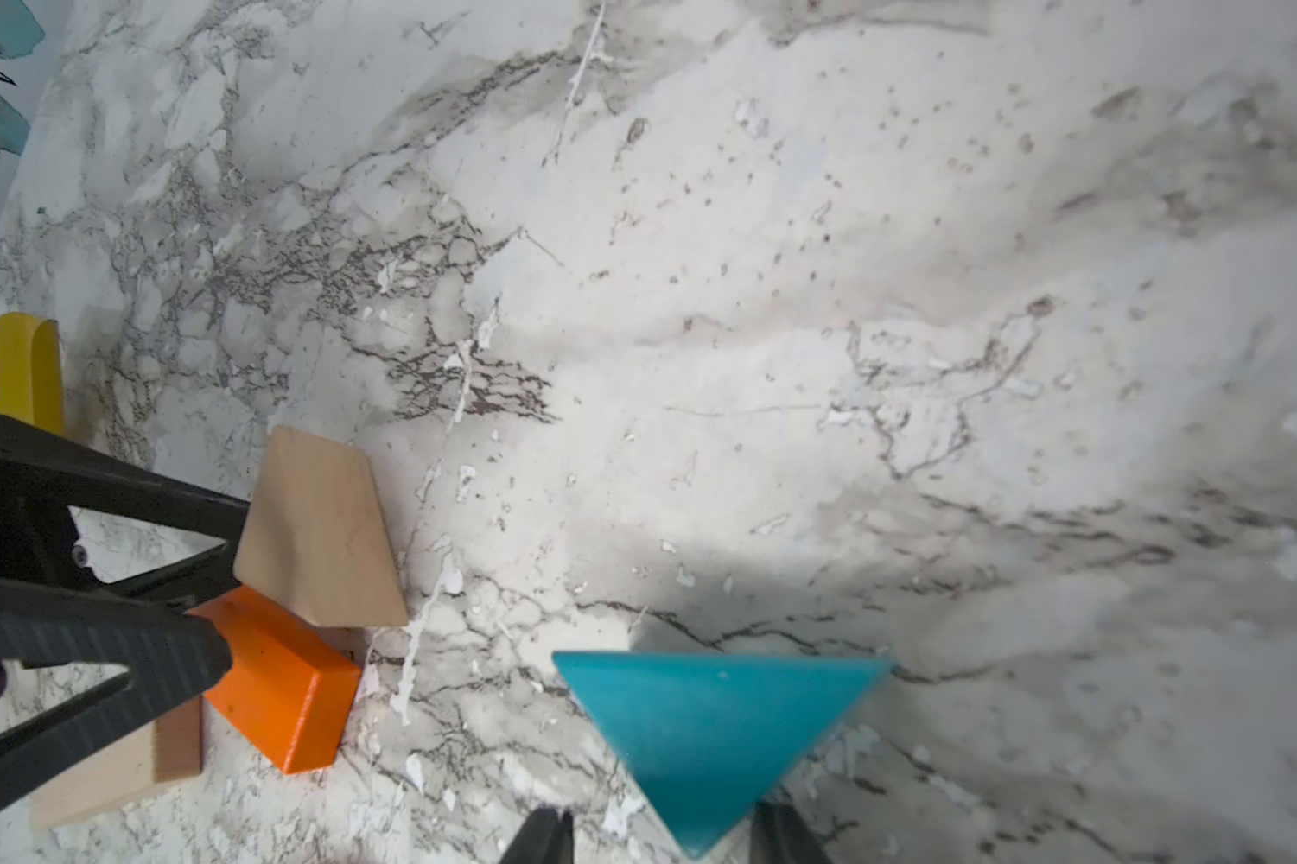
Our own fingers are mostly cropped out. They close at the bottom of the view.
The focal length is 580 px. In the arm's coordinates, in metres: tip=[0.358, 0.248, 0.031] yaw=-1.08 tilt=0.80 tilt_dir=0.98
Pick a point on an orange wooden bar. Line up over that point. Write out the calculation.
Orange wooden bar: at (278, 674)
Going straight down, the gripper lands at: (693, 816)
Offset right in the image ≈ -0.113 m
Offset up in the image ≈ 0.024 m
Image right, in the arm's axes = (cos(yaw), sin(yaw)) = (cos(-1.08), sin(-1.08)) = (0.471, -0.882)
Image up, in the arm's axes = (-sin(yaw), cos(yaw)) = (0.882, 0.471)
Move = offset right * image right + offset up * image up = -0.113 * (0.471, -0.882) + 0.024 * (0.882, 0.471) = (-0.032, 0.111) m
Target = tip + move = (0.358, 0.248) + (-0.032, 0.111) = (0.326, 0.359) m
Distance to move = sqrt((-0.032)^2 + 0.111^2) = 0.116 m
Already lined up (within 0.02 m)? 0.116 >= 0.02, so no
